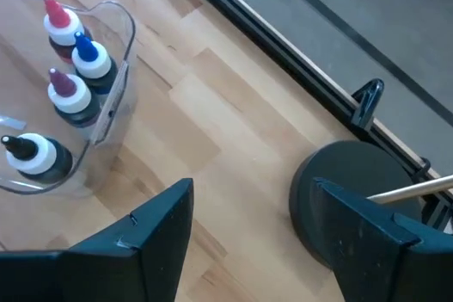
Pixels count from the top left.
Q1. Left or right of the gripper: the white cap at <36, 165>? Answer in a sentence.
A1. From the hand's current position, the white cap at <36, 165> is to the left.

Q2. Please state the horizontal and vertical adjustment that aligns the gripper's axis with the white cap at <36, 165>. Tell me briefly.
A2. Move 14.8 cm to the left and 2.5 cm down.

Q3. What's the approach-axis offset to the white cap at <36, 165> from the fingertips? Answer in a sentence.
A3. The axial distance from the jaws to the white cap at <36, 165> is 8.0 cm.

